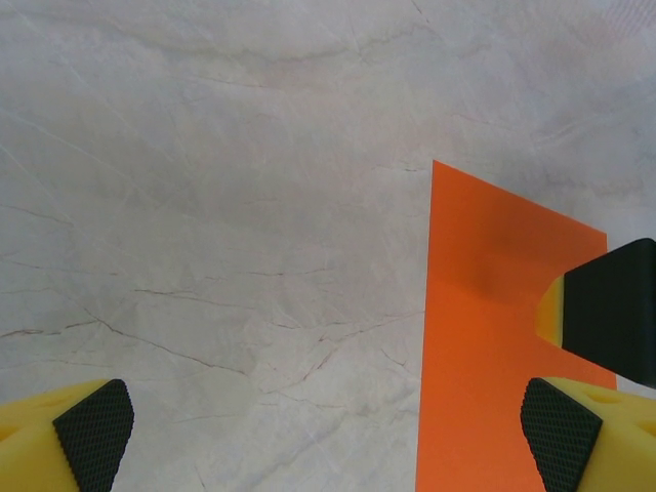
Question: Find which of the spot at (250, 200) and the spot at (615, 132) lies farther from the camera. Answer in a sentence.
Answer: The more distant is the spot at (615, 132).

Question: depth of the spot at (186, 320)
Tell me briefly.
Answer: Approximately 159 mm.

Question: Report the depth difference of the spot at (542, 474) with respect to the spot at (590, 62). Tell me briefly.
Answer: Something like -279 mm.

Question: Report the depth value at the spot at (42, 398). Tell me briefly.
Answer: 79 mm from the camera.

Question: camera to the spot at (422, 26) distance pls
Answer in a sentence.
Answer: I'd say 258 mm.

